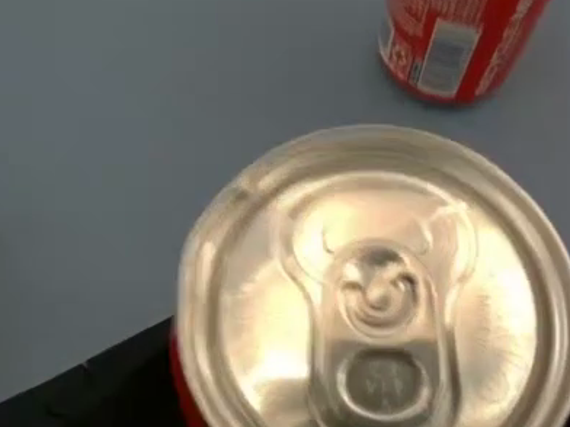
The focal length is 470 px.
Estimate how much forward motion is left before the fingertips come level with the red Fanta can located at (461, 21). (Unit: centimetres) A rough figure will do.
10 cm
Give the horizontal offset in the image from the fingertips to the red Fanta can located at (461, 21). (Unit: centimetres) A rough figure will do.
Right 5 cm
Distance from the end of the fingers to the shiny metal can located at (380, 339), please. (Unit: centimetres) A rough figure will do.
4 cm
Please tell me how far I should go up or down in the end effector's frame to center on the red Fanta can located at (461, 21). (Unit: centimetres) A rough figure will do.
Up 7 cm
